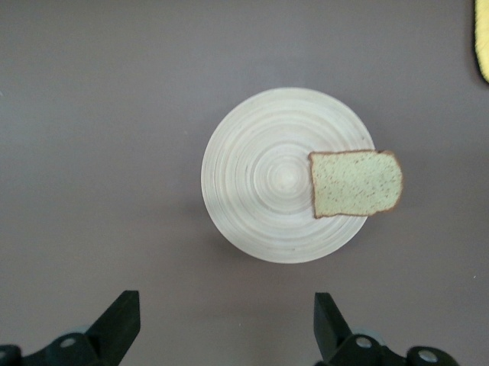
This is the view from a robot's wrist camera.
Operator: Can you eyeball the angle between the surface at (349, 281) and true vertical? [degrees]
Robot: 90 degrees.
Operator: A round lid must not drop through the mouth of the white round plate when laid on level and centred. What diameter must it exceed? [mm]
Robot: 276 millimeters.
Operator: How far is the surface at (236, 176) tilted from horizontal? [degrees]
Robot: 13 degrees.
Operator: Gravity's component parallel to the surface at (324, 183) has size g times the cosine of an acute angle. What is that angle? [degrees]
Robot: 71 degrees.
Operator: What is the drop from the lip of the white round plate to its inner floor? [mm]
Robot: 28 millimeters.
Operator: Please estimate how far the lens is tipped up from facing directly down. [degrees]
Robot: 9 degrees.
